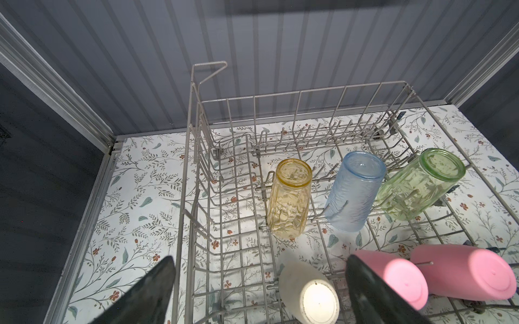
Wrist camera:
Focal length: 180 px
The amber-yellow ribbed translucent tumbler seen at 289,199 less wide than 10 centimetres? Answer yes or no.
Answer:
Yes
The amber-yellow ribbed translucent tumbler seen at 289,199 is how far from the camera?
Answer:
301 millimetres or so.
